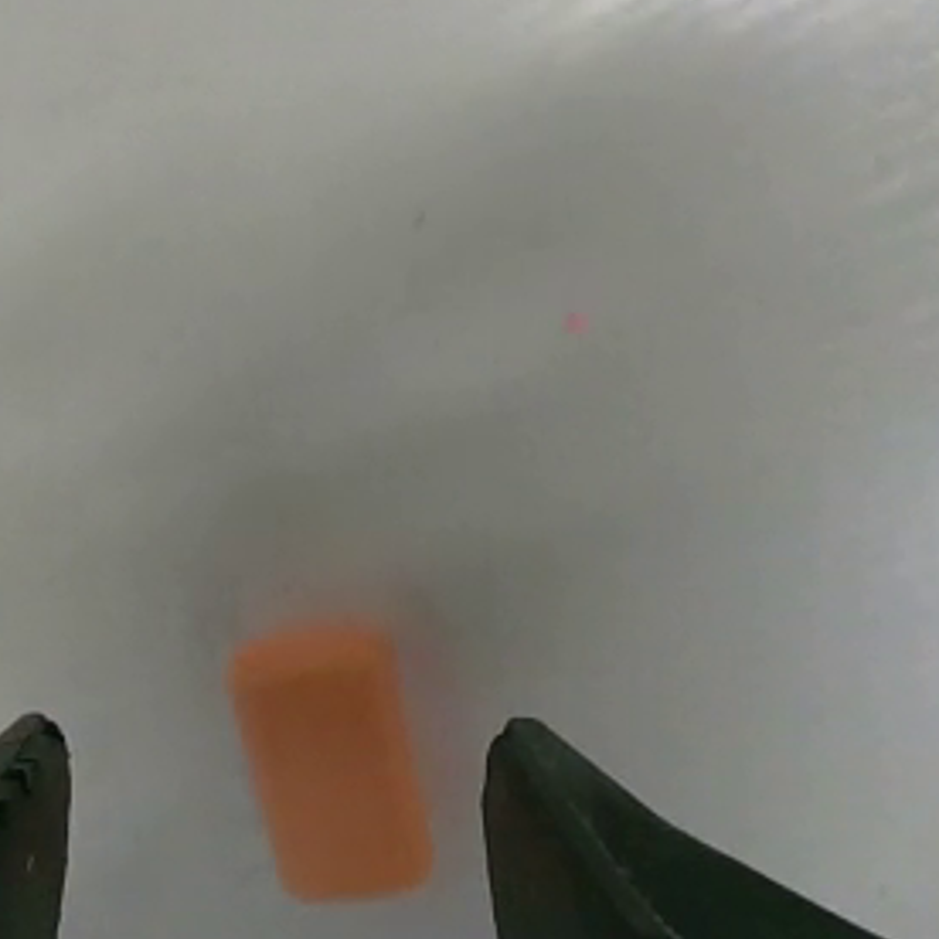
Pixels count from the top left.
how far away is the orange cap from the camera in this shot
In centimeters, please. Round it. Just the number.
20

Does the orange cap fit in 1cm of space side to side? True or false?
False.

